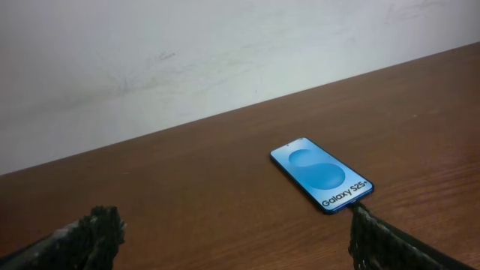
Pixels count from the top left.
Euclidean distance to the phone from fingertips: 26.2 cm
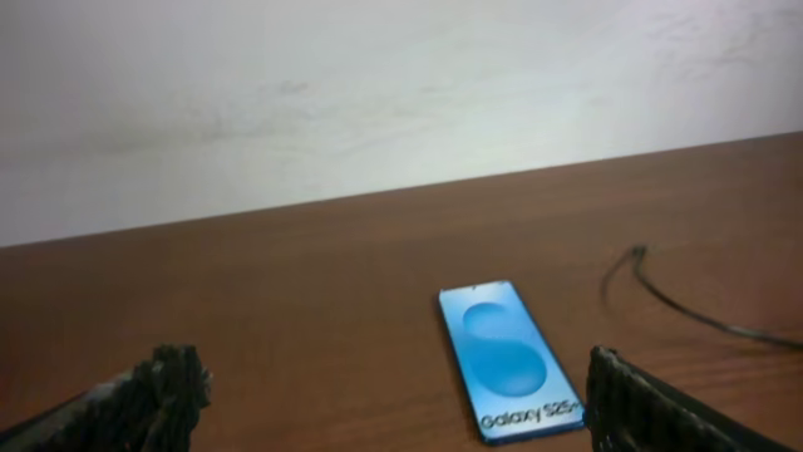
Euclidean distance to the phone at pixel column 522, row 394 from fingertips: 23.9 cm
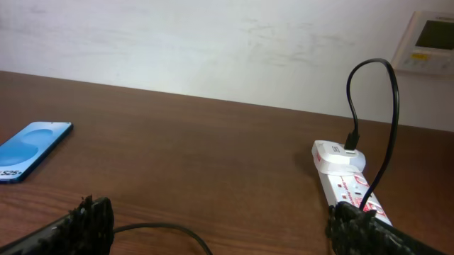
Euclidean distance to the phone at pixel column 24, row 151 from fingertips: 40.6 cm
